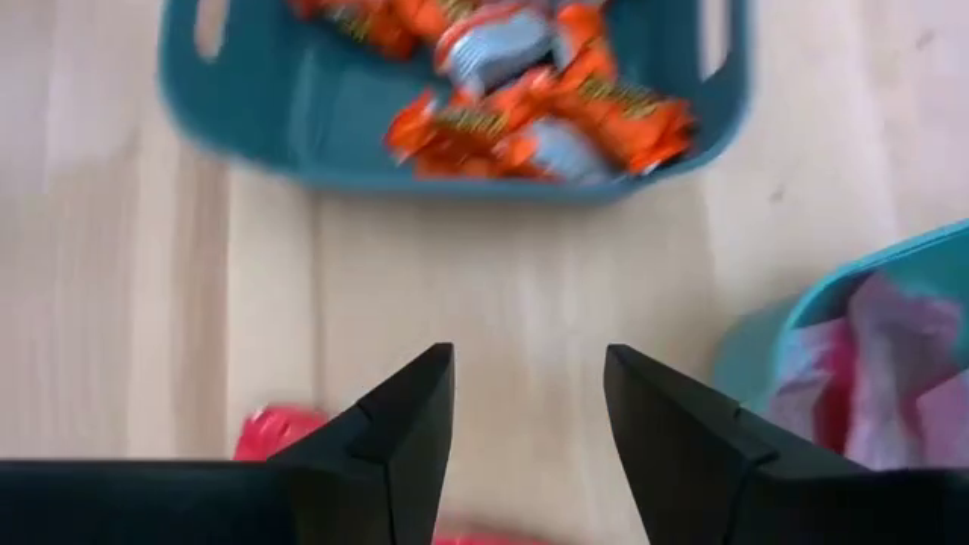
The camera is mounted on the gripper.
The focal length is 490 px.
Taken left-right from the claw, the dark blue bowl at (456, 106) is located 2.4 cm left.
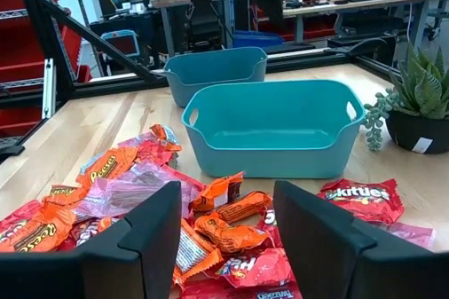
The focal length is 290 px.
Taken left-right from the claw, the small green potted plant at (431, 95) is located 23.5 cm right.
